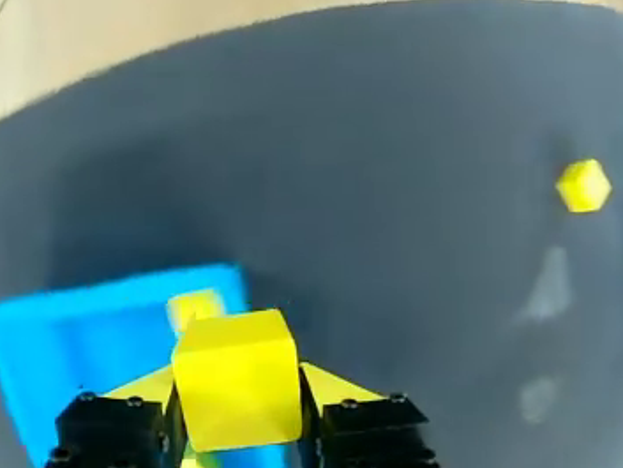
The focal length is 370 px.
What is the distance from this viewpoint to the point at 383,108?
25.5 centimetres

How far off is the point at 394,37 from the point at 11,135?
32.4 cm

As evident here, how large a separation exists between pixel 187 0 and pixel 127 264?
107.1 cm

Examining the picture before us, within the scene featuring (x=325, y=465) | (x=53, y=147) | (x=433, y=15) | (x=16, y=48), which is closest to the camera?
(x=325, y=465)

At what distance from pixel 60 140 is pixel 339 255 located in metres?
0.23

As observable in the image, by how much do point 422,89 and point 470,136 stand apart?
51 mm

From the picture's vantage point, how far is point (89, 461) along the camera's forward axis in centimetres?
6.3

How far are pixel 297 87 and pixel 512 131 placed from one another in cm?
17.8

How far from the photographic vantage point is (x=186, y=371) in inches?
3.82

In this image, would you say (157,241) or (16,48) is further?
(16,48)

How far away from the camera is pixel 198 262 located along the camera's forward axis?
0.24 m

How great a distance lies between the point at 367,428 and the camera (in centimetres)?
8.9

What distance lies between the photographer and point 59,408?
0.21 metres

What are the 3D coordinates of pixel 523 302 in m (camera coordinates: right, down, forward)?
(0.177, 0.055, 0.267)

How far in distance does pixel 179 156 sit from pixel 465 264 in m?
0.22

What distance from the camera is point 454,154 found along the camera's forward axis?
260 millimetres

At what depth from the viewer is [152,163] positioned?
0.24m

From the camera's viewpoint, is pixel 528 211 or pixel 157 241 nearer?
pixel 157 241

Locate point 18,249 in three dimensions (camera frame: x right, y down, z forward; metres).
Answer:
(-0.234, 0.014, 0.232)

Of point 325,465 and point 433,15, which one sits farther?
point 433,15

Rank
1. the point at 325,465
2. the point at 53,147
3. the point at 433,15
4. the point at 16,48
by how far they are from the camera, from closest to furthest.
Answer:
the point at 325,465 → the point at 53,147 → the point at 433,15 → the point at 16,48

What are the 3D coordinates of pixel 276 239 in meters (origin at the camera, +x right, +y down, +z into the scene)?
(-0.024, 0.004, 0.249)

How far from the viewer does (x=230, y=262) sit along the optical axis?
24.7cm
